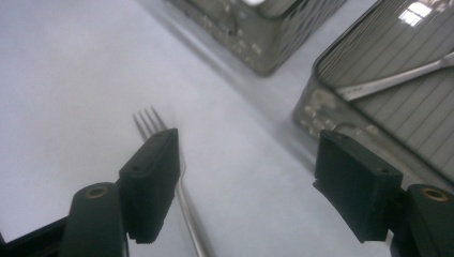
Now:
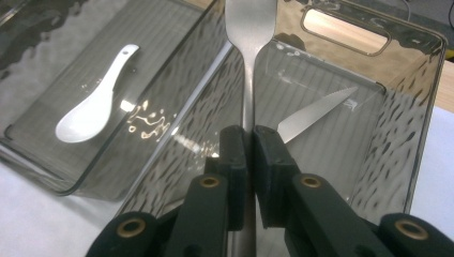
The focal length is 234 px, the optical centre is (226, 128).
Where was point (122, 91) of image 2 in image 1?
out of view
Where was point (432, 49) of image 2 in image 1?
out of view
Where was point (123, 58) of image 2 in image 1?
out of view
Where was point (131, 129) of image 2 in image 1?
out of view
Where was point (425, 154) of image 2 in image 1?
out of view
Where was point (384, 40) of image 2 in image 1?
out of view
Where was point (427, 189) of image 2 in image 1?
out of view
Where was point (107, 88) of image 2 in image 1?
out of view
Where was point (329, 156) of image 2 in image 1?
out of view
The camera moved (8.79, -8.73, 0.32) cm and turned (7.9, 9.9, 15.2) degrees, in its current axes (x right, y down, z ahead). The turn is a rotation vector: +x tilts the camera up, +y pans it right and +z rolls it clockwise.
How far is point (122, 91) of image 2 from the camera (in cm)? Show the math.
Same point in image 1: out of view, so can't triangulate
Estimated depth ≈ 25.7 cm
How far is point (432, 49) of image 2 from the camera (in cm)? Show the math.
Same point in image 1: out of view, so can't triangulate
Estimated depth ≈ 20.3 cm
